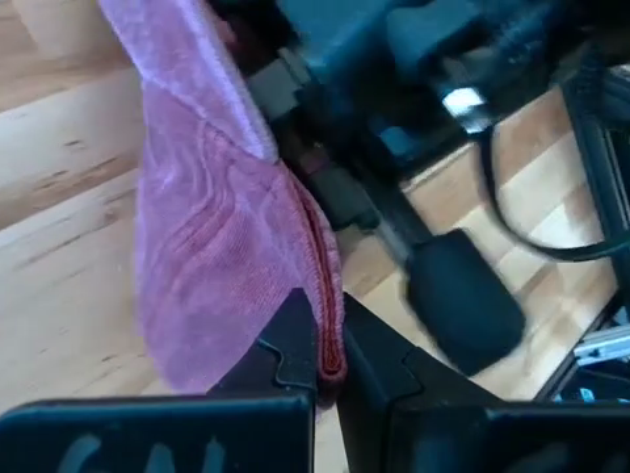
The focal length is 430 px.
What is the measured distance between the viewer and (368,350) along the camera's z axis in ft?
0.244

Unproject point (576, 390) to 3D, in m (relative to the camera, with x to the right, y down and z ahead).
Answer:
(0.262, 0.155, 0.435)

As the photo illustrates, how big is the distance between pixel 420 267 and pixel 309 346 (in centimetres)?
7.3

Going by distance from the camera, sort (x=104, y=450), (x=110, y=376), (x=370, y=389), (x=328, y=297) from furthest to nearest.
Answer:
1. (x=110, y=376)
2. (x=328, y=297)
3. (x=370, y=389)
4. (x=104, y=450)

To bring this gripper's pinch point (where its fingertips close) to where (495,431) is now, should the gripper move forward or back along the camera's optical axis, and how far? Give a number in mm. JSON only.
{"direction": "back", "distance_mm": 73}

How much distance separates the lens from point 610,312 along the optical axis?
0.463 metres

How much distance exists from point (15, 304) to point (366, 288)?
0.200 meters

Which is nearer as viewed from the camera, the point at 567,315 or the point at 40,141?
the point at 40,141

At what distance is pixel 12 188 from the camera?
18.0 centimetres

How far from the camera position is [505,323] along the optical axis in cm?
12.7

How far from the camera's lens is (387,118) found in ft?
0.447

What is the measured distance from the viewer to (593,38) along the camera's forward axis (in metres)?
0.132

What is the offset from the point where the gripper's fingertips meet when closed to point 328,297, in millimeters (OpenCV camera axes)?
(-1, -7, -16)

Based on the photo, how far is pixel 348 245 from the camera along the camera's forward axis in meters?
0.281

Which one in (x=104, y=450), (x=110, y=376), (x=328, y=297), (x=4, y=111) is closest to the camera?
(x=104, y=450)

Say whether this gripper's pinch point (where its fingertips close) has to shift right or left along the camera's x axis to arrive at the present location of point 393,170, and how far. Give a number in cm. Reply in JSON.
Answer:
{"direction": "right", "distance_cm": 2.2}

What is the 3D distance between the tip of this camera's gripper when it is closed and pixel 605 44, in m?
0.115

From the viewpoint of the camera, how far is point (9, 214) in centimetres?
17.9

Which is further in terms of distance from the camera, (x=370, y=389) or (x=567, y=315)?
(x=567, y=315)

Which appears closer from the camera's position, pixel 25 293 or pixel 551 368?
pixel 25 293

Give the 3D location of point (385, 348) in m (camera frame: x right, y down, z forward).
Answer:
(0.012, 0.020, 0.075)

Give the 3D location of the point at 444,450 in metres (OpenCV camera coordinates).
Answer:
(0.014, 0.023, 0.045)

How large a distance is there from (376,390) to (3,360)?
0.613 feet

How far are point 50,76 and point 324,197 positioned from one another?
14.4cm

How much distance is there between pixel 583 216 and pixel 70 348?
0.465 m

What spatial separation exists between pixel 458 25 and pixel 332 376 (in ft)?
0.257

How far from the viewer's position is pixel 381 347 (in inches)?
2.97
